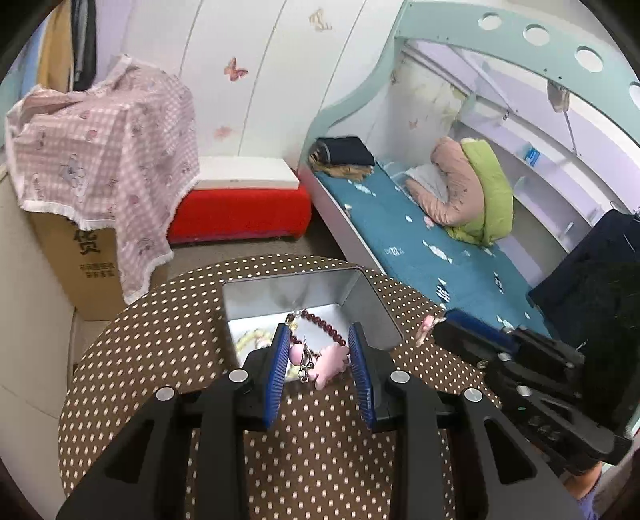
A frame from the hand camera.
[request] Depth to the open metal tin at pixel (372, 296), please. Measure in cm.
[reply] 24.6 cm
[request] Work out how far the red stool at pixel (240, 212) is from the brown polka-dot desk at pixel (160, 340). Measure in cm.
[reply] 102.0 cm
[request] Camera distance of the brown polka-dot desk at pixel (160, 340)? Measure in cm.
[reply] 20.0 cm
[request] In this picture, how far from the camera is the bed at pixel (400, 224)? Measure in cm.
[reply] 113.9 cm
